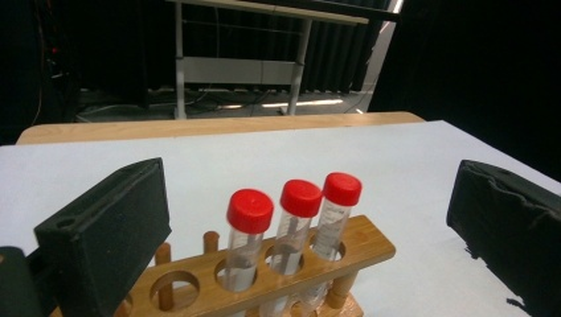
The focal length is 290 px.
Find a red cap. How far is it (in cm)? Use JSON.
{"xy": [250, 208], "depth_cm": 12.8}
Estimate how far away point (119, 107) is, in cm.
179.4
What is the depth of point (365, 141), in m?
0.516
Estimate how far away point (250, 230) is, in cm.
12.8
